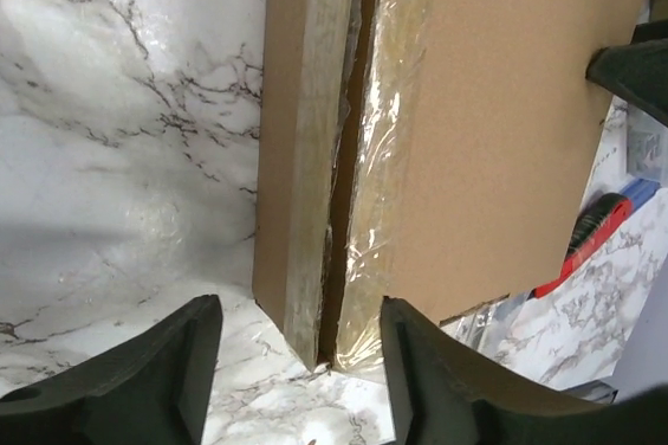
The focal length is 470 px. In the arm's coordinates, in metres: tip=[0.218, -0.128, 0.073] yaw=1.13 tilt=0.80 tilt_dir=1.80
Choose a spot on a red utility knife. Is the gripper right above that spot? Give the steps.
Red utility knife: at (609, 212)
Going straight down, the gripper lands at: (209, 246)
Error right in the picture ~ 0.378 m
Error up in the picture ~ -0.060 m (measured in the arm's xy plane; from this camera angle, the point appears above the landing spot)
Picture right, in the arm's axes = (cos(yaw), sin(yaw)) = (cos(1.13), sin(1.13)) = (0.427, 0.904)
Picture up, in the arm's axes = (-sin(yaw), cos(yaw)) = (-0.904, 0.427)
Move = error right * picture right + error up * picture up = 0.378 * (0.427, 0.904) + (-0.060) * (-0.904, 0.427) = (0.216, 0.316) m
New position = tip + move = (0.218, -0.128) + (0.216, 0.316) = (0.434, 0.188) m
Distance to move = sqrt(0.216**2 + 0.316**2) = 0.383 m
Lined up (within 0.02 m)? 0.383 >= 0.02, so no
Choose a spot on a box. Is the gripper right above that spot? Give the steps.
Box: at (454, 186)
Going straight down, the gripper lands at: (209, 246)
Error right in the picture ~ 0.076 m
Error up in the picture ~ 0.027 m
Picture right, in the arm's axes = (cos(yaw), sin(yaw)) = (cos(1.13), sin(1.13)) = (0.427, 0.904)
Picture up, in the arm's axes = (-sin(yaw), cos(yaw)) = (-0.904, 0.427)
Move = error right * picture right + error up * picture up = 0.076 * (0.427, 0.904) + 0.027 * (-0.904, 0.427) = (0.008, 0.080) m
New position = tip + move = (0.218, -0.128) + (0.008, 0.080) = (0.226, -0.048) m
Distance to move = sqrt(0.008**2 + 0.080**2) = 0.080 m
Lined up (within 0.02 m)? 0.080 >= 0.02, so no
